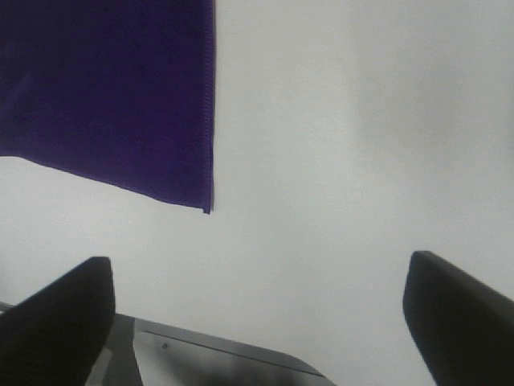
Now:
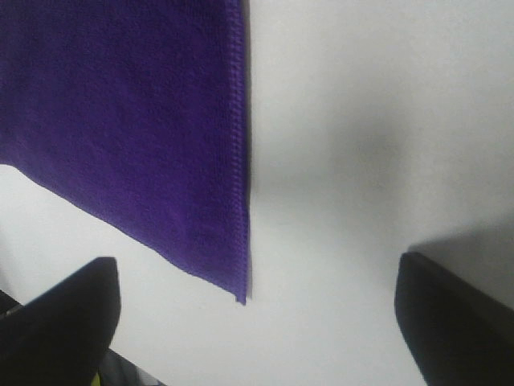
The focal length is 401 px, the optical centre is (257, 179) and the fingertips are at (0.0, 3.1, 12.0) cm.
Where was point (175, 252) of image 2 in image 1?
[161, 190]
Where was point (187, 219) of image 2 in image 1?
[173, 161]
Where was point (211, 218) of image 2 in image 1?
[188, 156]
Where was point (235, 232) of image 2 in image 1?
[204, 164]
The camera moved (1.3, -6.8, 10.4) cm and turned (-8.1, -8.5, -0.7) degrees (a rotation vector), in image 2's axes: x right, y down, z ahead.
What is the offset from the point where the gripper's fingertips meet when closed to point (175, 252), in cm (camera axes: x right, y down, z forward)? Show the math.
In image 1: (161, 190)
Lens distortion: small
Corrected for the turn = (161, 190) rotated by (8.1, 8.5, 0.7) degrees = (222, 133)
Shift in y = 133 - 252 = -119 px
Pixels from centre = 133 - 179 = -46 px
Depth = (focal length · move down - pixels from centre · move ahead) / shift = (401 · (-6.8) - (-46) · 10.4) / (-119) = (-2726.8 - (-478.4)) / (-119) = -2248.4 / (-119) = 18.9 cm
Right of the camera = (x - centre x) · depth / focal length = (175 - 257) · 18.9 / 401 = -3.9 cm
Down from the camera = (y - centre y) · depth / focal length = (252 - 179) · 18.9 / 401 = 3.4 cm
From the fingertips = (right, down, depth) - fingertips = (-3.9, 3.4, 18.9) - (0.0, 3.1, 12.0) = (-3.9, 0.3, 6.9) cm
Between the fingers? no
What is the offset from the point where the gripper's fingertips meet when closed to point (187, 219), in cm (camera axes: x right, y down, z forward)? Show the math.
In image 1: (173, 161)
Lens distortion: small
Corrected for the turn = (173, 161) rotated by (8.1, 8.5, 0.7) degrees = (233, 104)
Shift in y = 104 - 219 = -115 px
Pixels from centre = 104 - 179 = -75 px
Depth = (focal length · move down - pixels from centre · move ahead) / shift = (401 · (-6.8) - (-75) · 10.4) / (-115) = (-2726.8 - (-780)) / (-115) = -1946.8 / (-115) = 16.9 cm
Right of the camera = (x - centre x) · depth / focal length = (187 - 257) · 16.9 / 401 = -3.0 cm
Down from the camera = (y - centre y) · depth / focal length = (219 - 179) · 16.9 / 401 = 1.7 cm
From the fingertips = (right, down, depth) - fingertips = (-3.0, 1.7, 16.9) - (0.0, 3.1, 12.0) = (-3.0, -1.4, 4.9) cm
Between the fingers? no
